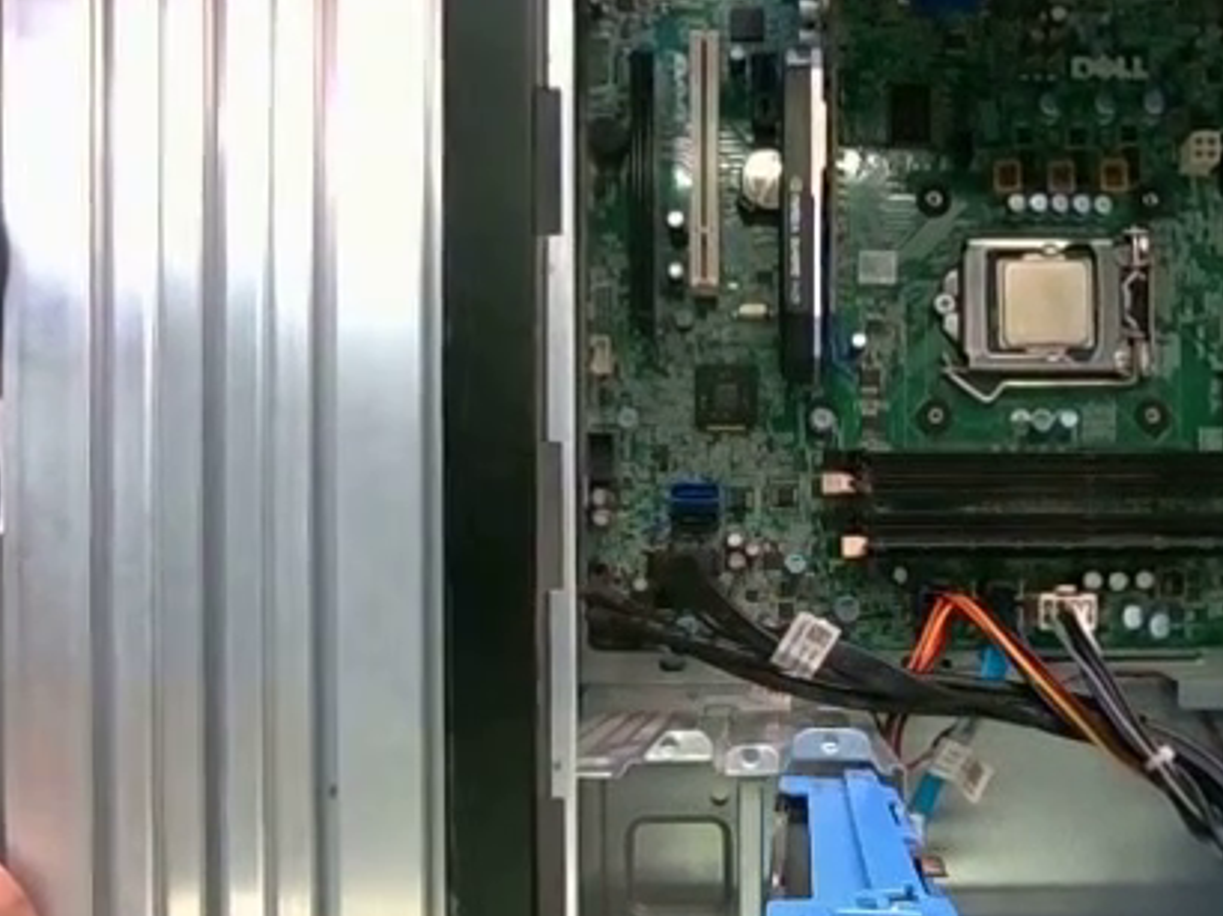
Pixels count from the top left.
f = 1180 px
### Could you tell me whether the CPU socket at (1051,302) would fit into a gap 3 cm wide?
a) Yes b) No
b)

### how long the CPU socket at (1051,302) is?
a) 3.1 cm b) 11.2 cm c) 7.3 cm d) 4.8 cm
c)

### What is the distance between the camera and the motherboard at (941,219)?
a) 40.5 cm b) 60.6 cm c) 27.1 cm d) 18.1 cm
a)

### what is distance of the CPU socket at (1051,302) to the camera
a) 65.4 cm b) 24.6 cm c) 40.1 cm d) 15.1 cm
c)

